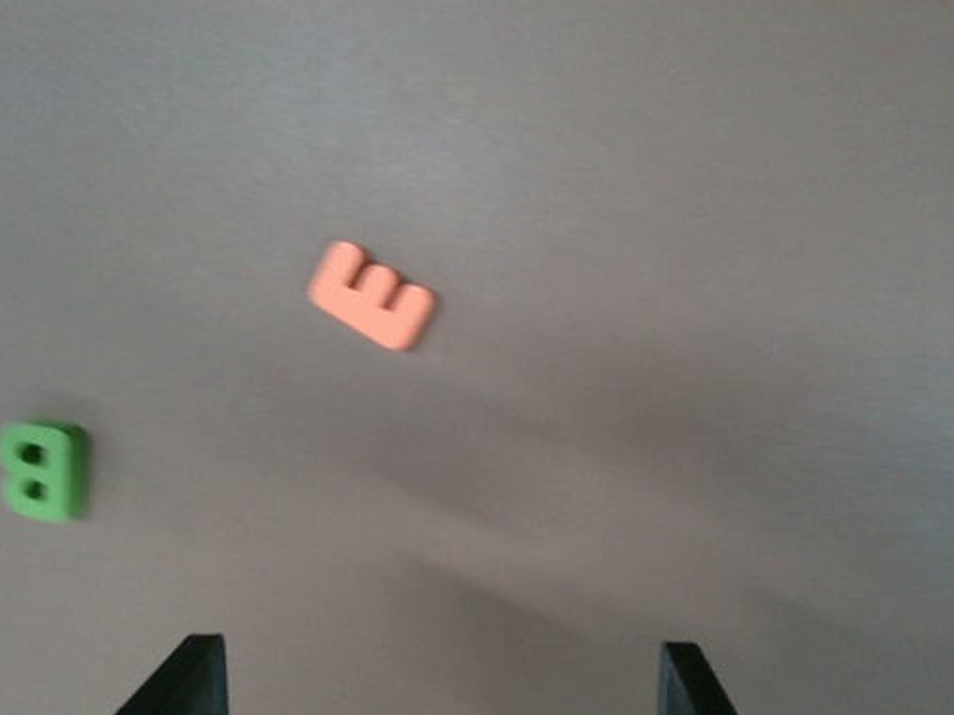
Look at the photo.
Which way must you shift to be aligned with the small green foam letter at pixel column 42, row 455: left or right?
The small green foam letter at pixel column 42, row 455? left.
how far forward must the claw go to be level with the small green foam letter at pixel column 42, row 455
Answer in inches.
Close to 3.1 in.
